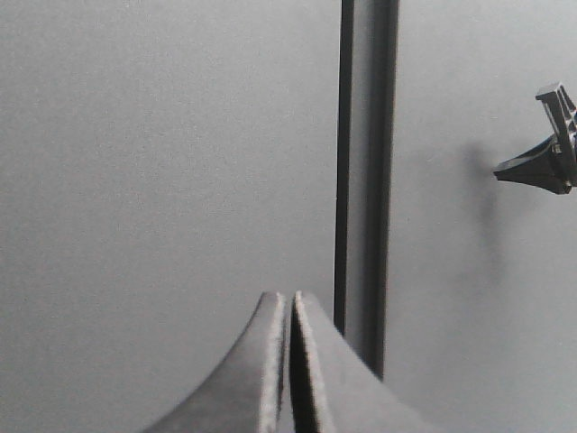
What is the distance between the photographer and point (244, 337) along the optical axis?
8.7cm

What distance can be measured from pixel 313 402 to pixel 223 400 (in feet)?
0.05

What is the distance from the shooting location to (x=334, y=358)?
3.21 inches

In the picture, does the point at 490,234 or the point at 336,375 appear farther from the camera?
the point at 490,234

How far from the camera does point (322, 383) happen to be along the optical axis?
0.239ft

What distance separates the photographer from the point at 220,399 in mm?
67

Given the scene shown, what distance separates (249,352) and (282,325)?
1.3cm

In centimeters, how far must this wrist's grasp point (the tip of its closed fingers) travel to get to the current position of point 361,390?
4.6

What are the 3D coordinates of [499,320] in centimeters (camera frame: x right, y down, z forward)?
(26.8, 15.5, 57.0)

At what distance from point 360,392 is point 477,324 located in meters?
0.55

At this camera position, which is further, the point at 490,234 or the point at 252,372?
the point at 490,234

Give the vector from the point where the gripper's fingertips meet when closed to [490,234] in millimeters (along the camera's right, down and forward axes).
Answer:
(243, 10, 422)

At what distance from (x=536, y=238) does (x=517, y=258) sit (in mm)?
36

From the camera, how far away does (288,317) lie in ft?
1.34

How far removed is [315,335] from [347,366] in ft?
0.04

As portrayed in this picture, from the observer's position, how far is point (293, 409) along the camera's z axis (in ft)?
0.32

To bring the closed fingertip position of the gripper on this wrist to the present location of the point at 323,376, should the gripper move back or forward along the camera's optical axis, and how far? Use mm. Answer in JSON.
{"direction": "back", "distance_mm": 41}

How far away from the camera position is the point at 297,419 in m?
0.09

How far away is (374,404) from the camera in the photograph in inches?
2.66

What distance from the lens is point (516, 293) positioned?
572mm

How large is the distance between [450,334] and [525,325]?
124 millimetres

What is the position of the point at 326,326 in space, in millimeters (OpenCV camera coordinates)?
(8, 27, 94)

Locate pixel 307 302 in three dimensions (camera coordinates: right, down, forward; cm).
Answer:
(0.4, 2.5, 10.5)
